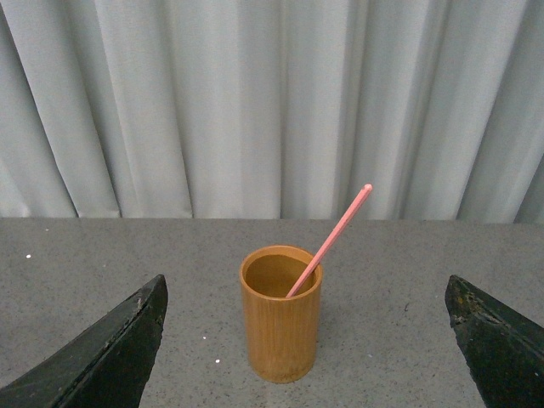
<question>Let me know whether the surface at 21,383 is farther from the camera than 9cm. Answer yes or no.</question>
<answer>no</answer>
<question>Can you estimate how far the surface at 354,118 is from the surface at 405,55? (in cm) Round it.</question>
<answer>approximately 13cm</answer>
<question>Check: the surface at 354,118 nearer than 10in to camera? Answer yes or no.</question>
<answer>no</answer>
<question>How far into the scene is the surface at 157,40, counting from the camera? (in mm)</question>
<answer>approximately 498mm</answer>
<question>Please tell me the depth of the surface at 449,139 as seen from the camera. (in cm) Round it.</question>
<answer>approximately 61cm</answer>
